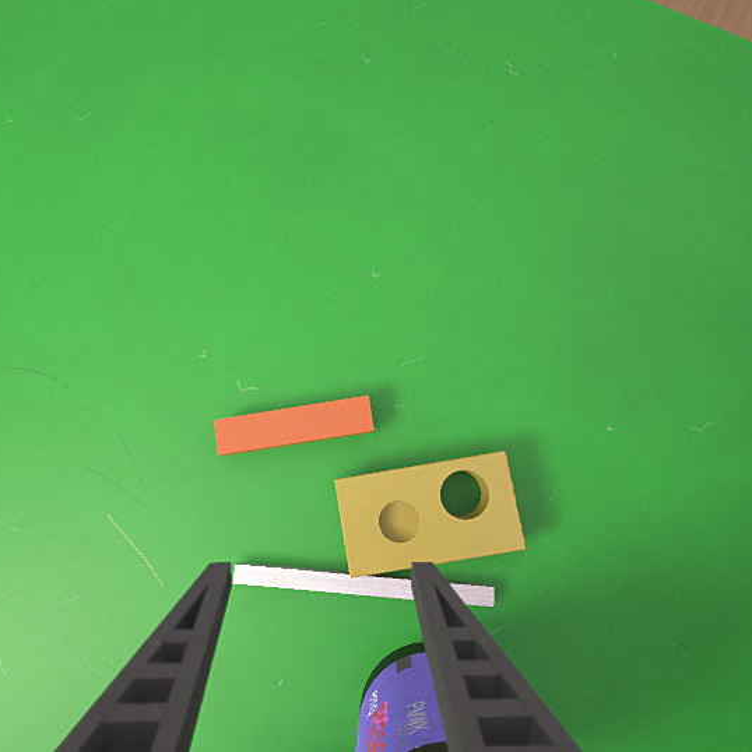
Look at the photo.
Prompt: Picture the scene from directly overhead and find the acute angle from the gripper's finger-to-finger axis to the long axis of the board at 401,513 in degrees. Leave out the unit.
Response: 10

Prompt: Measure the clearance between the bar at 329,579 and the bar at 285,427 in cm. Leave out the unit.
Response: 5

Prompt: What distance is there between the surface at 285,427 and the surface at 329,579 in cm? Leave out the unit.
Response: 7

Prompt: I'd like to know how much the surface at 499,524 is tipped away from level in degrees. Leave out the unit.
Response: 0

